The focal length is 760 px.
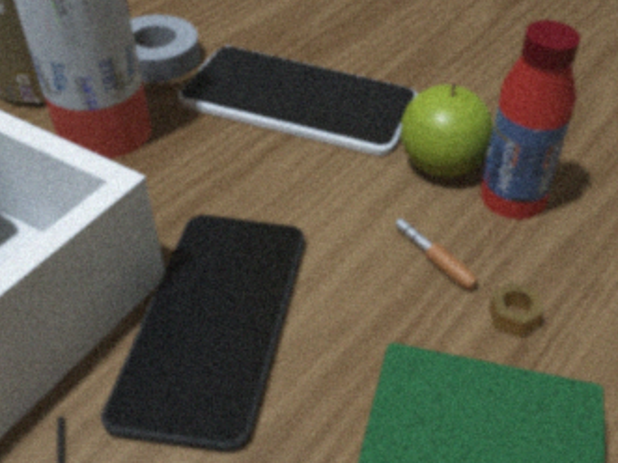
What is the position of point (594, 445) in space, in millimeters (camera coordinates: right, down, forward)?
(124, 93, 319)

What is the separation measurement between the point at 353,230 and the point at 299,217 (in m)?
0.035

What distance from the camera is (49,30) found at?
0.443 m

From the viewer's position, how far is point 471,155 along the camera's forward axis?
465 millimetres

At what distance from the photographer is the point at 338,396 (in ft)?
1.250

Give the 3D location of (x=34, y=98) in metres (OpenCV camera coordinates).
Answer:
(-0.185, -0.091, 0.542)

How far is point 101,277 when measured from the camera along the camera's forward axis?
388 mm

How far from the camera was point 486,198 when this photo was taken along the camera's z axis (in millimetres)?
473

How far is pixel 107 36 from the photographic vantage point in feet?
1.490

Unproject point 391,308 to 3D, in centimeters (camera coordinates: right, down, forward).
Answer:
(4.6, 4.3, 41.9)

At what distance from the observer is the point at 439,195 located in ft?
1.588

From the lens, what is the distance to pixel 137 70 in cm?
49.1

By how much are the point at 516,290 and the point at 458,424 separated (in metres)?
0.108

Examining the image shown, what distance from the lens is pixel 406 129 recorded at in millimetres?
476
